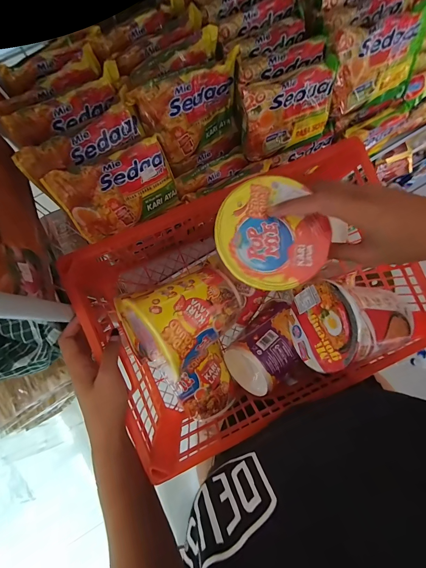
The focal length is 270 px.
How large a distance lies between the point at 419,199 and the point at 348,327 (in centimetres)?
13.1

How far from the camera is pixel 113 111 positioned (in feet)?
1.06

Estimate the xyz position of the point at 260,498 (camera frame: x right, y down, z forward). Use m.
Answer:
(0.036, 0.163, 0.204)

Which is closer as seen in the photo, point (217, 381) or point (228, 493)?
point (228, 493)

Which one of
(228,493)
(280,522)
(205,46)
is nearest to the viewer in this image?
(280,522)

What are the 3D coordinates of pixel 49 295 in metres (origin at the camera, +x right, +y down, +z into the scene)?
(-0.186, 0.014, 0.308)

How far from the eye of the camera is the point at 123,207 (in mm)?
355

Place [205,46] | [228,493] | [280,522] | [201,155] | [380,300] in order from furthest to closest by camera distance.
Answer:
[201,155] → [205,46] → [380,300] → [228,493] → [280,522]

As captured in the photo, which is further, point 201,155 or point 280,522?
point 201,155

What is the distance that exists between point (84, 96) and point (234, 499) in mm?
447

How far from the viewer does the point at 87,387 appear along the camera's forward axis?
0.909ft

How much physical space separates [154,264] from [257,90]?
0.28 metres

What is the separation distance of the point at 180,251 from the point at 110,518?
34.9cm

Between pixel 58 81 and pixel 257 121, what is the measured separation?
0.25 metres

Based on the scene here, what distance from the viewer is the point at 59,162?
32.5 cm

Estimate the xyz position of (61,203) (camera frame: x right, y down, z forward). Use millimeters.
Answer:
(-178, -95, 318)

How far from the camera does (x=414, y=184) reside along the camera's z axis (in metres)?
1.22

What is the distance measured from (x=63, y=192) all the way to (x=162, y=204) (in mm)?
123

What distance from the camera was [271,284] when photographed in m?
0.24

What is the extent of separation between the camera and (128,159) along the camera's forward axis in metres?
0.33

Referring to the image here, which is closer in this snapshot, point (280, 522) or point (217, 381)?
point (280, 522)

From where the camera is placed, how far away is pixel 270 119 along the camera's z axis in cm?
35.8

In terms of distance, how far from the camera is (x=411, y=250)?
22.8 cm
